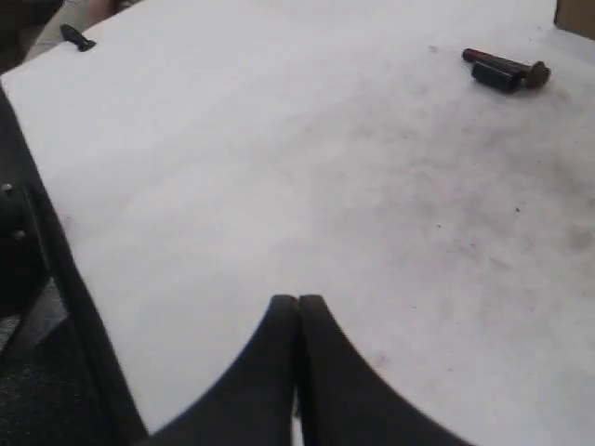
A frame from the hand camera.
Prompt: So which is further, the spot at 570,308 or the spot at 415,254?
Response: Looks like the spot at 415,254.

Prompt: Quick check: how far is the spot at 23,258 from the spot at 548,177, in inches?
Response: About 15 inches.

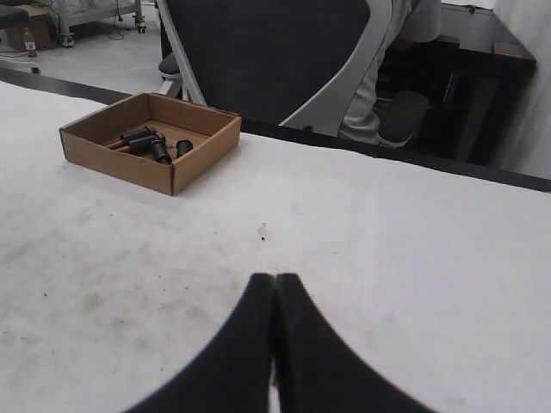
Prompt: So which is further, the spot at 311,241 or the spot at 182,115?
Response: Looks like the spot at 182,115.

Prompt: Quick check: how far is the spot at 182,115 from the spot at 311,241, in inches?
Response: About 11 inches.

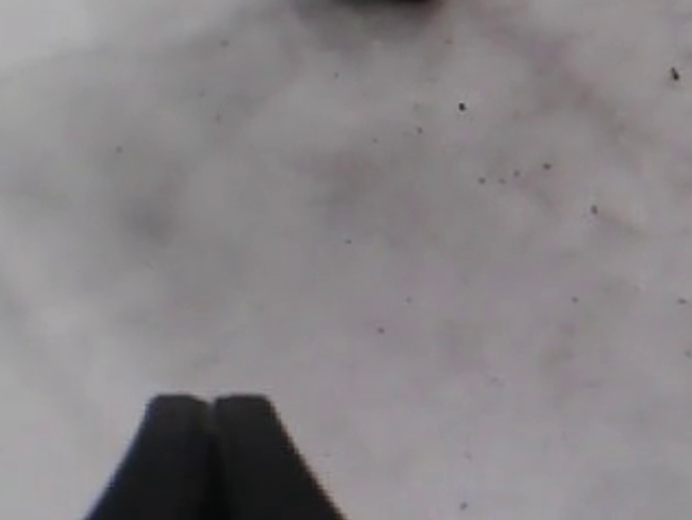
Prompt: Quick check: how far is the spot at 354,325 from the spot at 64,475, in inches?
Response: About 3 inches.

